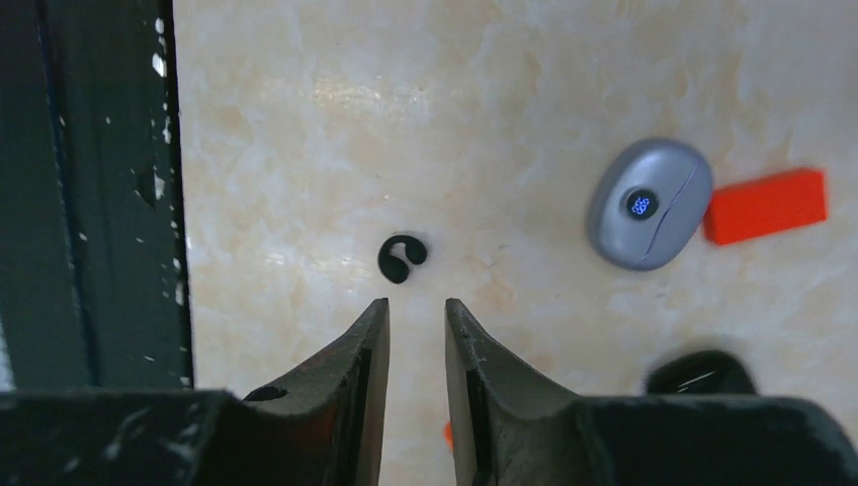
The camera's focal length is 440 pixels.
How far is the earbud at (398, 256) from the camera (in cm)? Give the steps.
Physical size ≈ 2.7 cm
Endpoints: (382, 273), (417, 239)
Size in pixels = √((417 - 382)² + (273 - 239)²) = 49 px
Distance = focal length × physical size / size in pixels = 440 × 2.7 / 49 = 24.2 cm
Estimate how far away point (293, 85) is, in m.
0.220
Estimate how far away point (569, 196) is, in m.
0.223
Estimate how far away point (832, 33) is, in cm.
19.4
